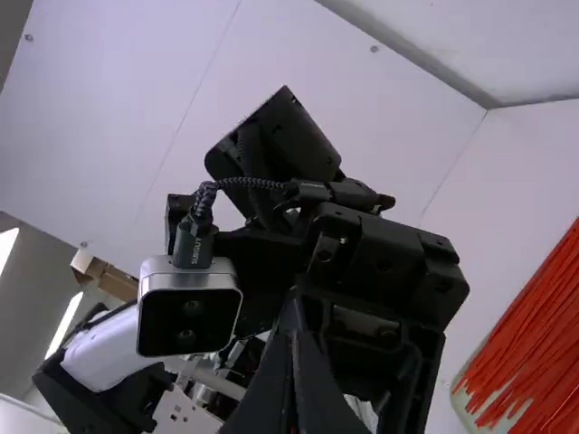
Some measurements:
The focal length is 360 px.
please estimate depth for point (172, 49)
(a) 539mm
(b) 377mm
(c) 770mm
(c) 770mm

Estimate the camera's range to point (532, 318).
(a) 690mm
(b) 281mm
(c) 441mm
(c) 441mm

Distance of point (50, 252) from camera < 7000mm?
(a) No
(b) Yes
(b) Yes

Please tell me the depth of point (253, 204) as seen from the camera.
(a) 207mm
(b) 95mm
(a) 207mm

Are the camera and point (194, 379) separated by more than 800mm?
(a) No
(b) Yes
(b) Yes

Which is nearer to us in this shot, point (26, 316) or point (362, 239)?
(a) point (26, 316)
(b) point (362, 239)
(b) point (362, 239)

